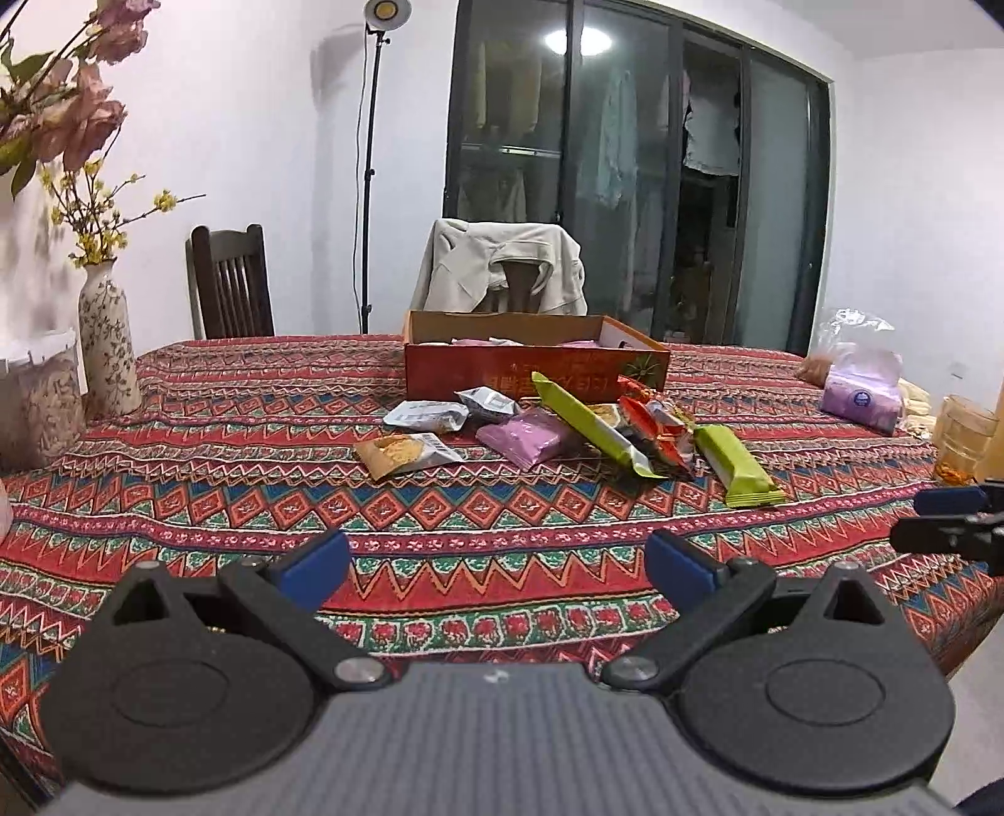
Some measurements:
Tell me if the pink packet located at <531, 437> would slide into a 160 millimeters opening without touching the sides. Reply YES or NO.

YES

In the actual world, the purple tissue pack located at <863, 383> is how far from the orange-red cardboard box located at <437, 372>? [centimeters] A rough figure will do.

Around 62 centimeters

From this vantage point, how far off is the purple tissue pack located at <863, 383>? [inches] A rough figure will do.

Around 22 inches

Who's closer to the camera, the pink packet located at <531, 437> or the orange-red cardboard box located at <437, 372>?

The pink packet

